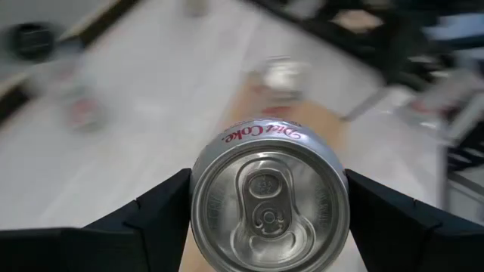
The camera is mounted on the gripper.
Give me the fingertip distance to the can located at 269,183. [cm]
2.2cm
